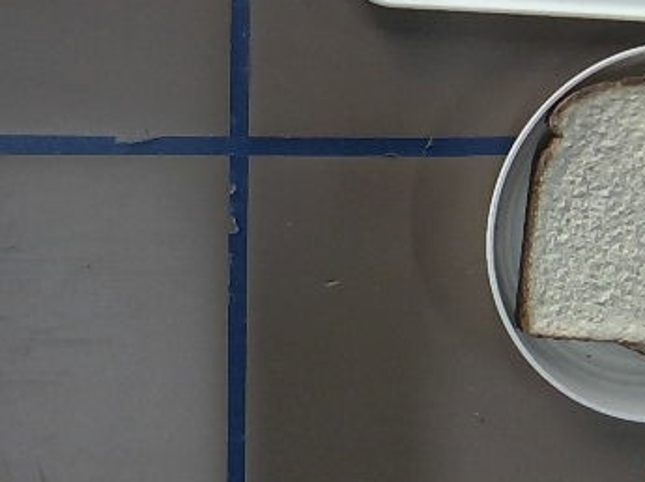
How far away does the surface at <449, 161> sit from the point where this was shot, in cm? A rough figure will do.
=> 48
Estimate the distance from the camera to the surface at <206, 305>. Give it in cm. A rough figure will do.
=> 48
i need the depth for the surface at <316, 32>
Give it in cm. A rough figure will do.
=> 45
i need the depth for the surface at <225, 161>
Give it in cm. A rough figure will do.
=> 47
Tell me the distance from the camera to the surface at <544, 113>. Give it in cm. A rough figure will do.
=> 45
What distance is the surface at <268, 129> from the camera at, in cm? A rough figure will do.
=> 46
